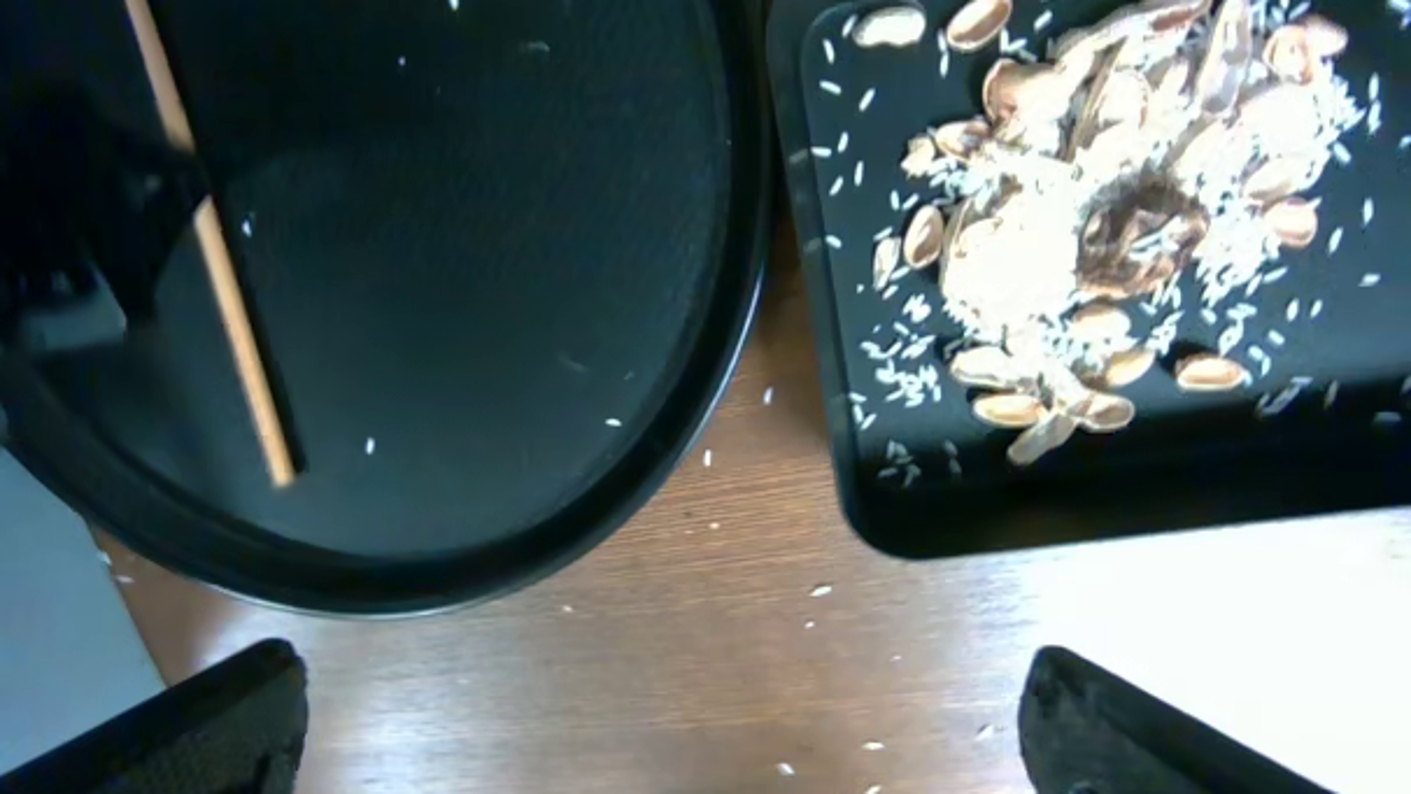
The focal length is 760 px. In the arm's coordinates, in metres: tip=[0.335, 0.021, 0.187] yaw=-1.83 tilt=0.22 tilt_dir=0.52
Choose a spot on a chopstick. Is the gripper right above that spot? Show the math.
Chopstick: at (254, 385)
Spot straight below the gripper: (745, 362)
Error right in the image: about -0.204 m
Error up in the image: about -0.018 m
Image right, in the arm's axes = (cos(yaw), sin(yaw)) = (cos(-1.83), sin(-1.83)) = (-0.256, -0.967)
Image up, in the arm's axes = (-sin(yaw), cos(yaw)) = (0.967, -0.256)
Move = error right * image right + error up * image up = -0.204 * (-0.256, -0.967) + (-0.018) * (0.967, -0.256) = (0.035, 0.202) m
New position = tip + move = (0.335, 0.021) + (0.035, 0.202) = (0.370, 0.223) m
Distance to move = sqrt(0.035^2 + 0.202^2) = 0.205 m
Lined up (within 0.02 m)? 0.205 >= 0.02, so no
